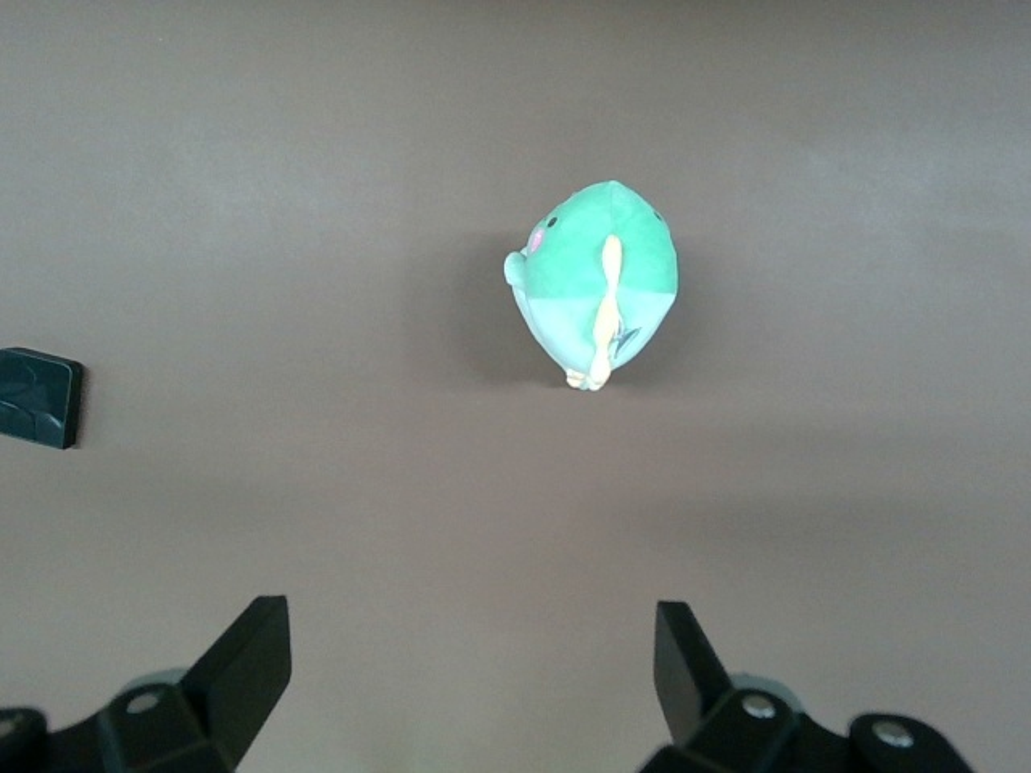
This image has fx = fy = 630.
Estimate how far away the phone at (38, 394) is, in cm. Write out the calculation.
True size ≈ 8.6 cm
Edge pixels: (35, 442), (42, 353)
Size in the image = sqrt((42 - 35)^2 + (442 - 353)^2) = 89 px
Depth = focal length * true size / size in the image = 630 * 8.6 / 89 = 60.9 cm
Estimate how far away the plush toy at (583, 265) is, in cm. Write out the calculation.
True size ≈ 10.5 cm
Edge pixels: (542, 219), (648, 338)
Size in the image = sqrt((648 - 542)^2 + (338 - 219)^2) = 159 px
Depth = focal length * true size / size in the image = 630 * 10.5 / 159 = 41.6 cm
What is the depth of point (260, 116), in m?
0.55
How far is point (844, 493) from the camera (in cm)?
59.3
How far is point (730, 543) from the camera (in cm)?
60.4
